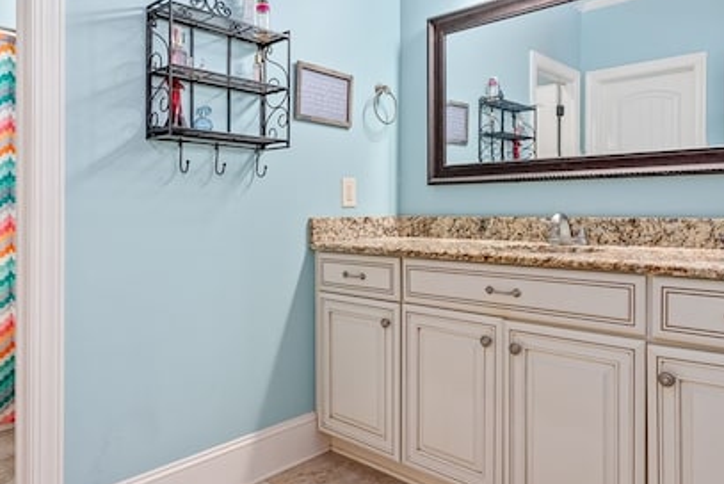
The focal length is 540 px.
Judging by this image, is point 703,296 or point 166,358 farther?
point 166,358

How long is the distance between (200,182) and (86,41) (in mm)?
527

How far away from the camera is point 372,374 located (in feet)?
6.43

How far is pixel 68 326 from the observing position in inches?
62.5

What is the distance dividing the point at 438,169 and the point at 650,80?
922 mm

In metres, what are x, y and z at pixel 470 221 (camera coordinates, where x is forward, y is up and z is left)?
(2.25, 0.09, -0.47)

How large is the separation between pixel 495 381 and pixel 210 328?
38.3 inches

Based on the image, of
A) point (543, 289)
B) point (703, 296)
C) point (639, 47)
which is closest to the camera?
point (703, 296)

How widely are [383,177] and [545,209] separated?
777 mm

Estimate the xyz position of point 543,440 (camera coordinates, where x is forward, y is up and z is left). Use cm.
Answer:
(150, -55, -51)

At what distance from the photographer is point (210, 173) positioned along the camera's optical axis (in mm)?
1870

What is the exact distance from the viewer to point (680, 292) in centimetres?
124

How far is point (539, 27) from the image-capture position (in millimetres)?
2025

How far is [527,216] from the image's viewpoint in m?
2.08

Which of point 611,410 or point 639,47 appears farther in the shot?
point 639,47

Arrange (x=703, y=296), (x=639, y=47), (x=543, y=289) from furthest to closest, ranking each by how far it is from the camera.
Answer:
(x=639, y=47)
(x=543, y=289)
(x=703, y=296)

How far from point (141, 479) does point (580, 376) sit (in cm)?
136

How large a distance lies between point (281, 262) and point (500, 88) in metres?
1.14

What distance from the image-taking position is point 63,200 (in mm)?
1542

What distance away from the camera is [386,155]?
2.49 metres

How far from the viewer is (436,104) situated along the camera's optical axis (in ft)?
7.76

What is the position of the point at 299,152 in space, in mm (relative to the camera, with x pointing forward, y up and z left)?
(2135, 362, 243)

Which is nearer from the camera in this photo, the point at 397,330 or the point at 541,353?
the point at 541,353
